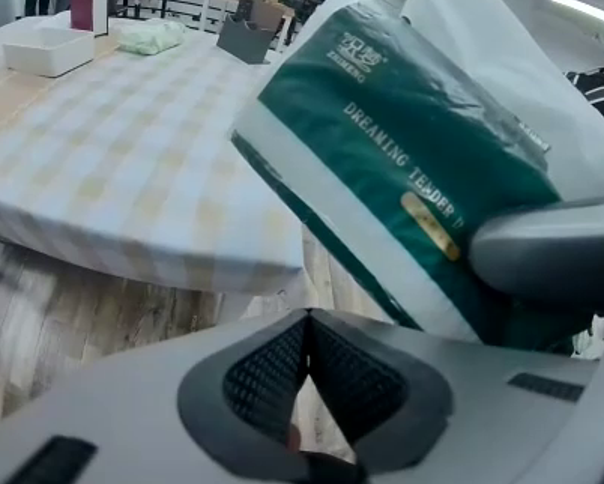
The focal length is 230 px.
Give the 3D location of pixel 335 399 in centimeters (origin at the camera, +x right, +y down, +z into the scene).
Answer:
(1.1, 5.5, 7.3)

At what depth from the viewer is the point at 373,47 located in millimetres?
71

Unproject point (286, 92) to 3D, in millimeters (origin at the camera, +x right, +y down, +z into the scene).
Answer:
(-8, -67, 88)

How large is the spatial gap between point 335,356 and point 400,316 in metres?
0.050

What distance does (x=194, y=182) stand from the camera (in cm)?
24.9

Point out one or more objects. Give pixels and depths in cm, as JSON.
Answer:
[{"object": "tissue pack", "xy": [415, 179], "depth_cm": 8.5}]

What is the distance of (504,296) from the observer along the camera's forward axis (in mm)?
83

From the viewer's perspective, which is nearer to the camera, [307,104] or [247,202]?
[307,104]

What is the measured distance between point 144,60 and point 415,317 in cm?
63.6

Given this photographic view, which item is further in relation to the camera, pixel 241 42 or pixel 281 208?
pixel 241 42

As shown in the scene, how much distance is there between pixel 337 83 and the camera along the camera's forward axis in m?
0.081

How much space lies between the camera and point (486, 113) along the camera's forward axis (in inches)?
2.69

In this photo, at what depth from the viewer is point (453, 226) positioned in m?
0.085

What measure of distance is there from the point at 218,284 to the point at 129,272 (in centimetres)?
11.3

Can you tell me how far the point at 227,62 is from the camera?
458 millimetres

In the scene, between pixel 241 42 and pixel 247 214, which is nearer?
pixel 247 214

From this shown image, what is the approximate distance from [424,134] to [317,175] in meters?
0.048

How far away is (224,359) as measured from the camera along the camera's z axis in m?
0.053
